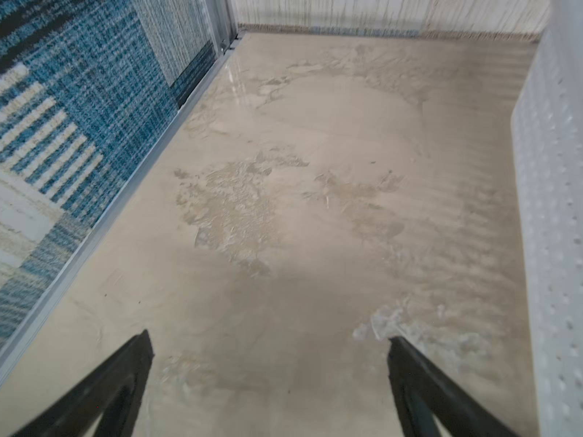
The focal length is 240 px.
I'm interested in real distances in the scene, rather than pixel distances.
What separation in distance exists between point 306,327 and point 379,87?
0.26 m

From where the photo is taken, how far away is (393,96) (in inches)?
10.88

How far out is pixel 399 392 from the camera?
0.10 m

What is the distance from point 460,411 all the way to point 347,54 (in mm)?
357

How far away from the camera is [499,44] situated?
0.31 m

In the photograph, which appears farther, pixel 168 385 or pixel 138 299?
pixel 138 299

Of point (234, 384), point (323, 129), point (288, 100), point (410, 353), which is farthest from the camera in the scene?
point (288, 100)

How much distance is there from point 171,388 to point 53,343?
3.91 inches

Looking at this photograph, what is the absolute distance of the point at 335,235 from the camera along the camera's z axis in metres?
0.20

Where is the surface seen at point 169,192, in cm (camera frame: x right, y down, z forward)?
(-11.9, -2.4, 22.7)

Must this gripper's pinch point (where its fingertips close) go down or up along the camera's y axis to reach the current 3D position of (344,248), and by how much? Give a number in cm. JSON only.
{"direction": "up", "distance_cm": 2.7}

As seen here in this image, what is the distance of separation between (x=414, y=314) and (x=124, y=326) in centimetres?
20.0

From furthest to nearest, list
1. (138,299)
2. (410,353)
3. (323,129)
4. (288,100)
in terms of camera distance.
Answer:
(288,100) → (323,129) → (138,299) → (410,353)

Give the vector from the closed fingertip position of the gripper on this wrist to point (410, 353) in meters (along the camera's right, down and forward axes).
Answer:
(0.051, -0.004, -0.004)

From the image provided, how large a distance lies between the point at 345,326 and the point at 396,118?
200 mm

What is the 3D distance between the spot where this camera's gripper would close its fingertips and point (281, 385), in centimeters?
6.8

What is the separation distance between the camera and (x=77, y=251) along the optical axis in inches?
9.92

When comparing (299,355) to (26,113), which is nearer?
(299,355)

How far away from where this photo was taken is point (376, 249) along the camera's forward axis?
19.0 cm

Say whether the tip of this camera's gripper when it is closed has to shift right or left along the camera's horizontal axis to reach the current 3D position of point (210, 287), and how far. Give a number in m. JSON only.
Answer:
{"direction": "left", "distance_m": 0.051}

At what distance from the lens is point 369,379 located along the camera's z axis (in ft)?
0.49

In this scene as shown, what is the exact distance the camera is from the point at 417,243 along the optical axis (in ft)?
0.63

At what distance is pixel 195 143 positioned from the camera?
10.16 inches

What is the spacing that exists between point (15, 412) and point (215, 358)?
13.5 cm

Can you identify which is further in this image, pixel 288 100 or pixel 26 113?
pixel 288 100

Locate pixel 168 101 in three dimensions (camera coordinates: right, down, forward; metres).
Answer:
(-0.181, -0.161, 0.339)

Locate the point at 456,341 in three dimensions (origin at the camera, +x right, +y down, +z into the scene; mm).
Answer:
(99, 69, 160)
